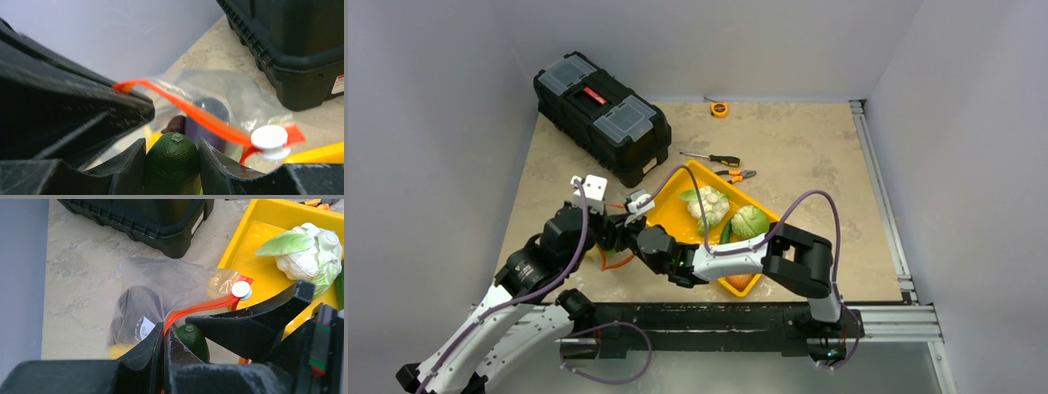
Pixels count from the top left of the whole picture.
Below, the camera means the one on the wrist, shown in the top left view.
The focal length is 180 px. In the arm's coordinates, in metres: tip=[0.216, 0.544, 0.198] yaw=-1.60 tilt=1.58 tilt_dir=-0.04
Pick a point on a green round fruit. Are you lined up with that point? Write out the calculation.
Green round fruit: pixel (172, 162)
Going straight down, the gripper lands at: (172, 143)
Gap right in the image ≈ 0.007 m
Gap up in the image ≈ -0.027 m
Image right, in the arm's axes = (cos(yaw), sin(yaw)) = (cos(-1.60), sin(-1.60)) = (-0.029, -1.000)
Image up, in the arm's axes = (-sin(yaw), cos(yaw)) = (1.000, -0.029)
Move = gap right × image right + gap up × image up = 0.007 × (-0.029, -1.000) + (-0.027) × (1.000, -0.029) = (-0.027, -0.006) m
New position = tip + move = (0.216, 0.544) + (-0.027, -0.006) = (0.189, 0.538) m
Length of the move = √((-0.027)² + (-0.006)²) = 0.028 m
Lined up (within 0.02 m)? 0.028 ≥ 0.02, so no
